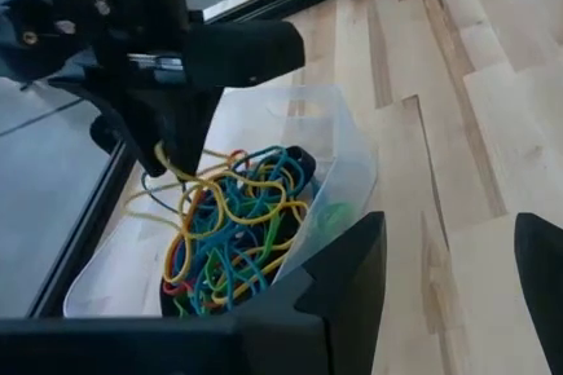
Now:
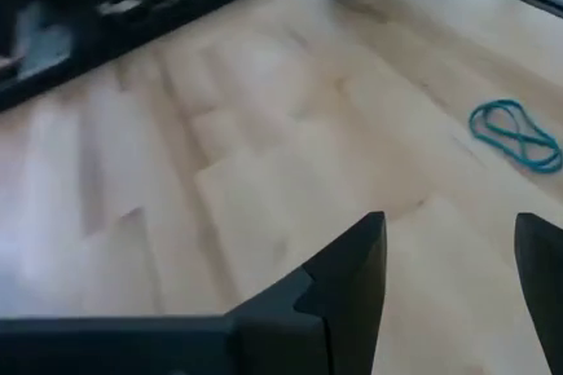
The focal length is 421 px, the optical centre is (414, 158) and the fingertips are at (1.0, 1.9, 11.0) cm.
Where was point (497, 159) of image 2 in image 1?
out of view
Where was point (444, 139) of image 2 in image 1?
out of view
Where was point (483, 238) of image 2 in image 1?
out of view
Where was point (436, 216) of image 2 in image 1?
out of view
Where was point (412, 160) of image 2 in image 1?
out of view
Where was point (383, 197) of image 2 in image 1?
out of view
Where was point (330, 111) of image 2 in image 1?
out of view
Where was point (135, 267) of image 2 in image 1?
[414, 138]
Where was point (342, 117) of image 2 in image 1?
out of view
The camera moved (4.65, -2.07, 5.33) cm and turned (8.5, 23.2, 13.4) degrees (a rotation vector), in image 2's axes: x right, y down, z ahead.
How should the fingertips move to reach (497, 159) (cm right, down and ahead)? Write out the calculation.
Match in image 1: out of view, so can't triangulate
Depth by eye ≈ 26.9 cm
Right of the camera = (x - centre x) * depth / focal length = (497 - 414) * 26.9 / 421 = 5.3 cm
Down from the camera = (y - centre y) * depth / focal length = (159 - 158) * 26.9 / 421 = 0.1 cm
From the fingertips = (right, down, depth) - fingertips = (5.3, 0.1, 26.9) - (1.0, 1.9, 11.0) = (4.3, -1.8, 15.9) cm
Between the fingers? no
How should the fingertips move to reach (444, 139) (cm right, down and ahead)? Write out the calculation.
Match in image 1: out of view, so can't triangulate
Depth by eye ≈ 29.0 cm
Right of the camera = (x - centre x) * depth / focal length = (444 - 414) * 29.0 / 421 = 2.1 cm
Down from the camera = (y - centre y) * depth / focal length = (139 - 158) * 29.0 / 421 = -1.3 cm
From the fingertips = (right, down, depth) - fingertips = (2.1, -1.3, 29.0) - (1.0, 1.9, 11.0) = (1.1, -3.2, 18.0) cm
Between the fingers? no
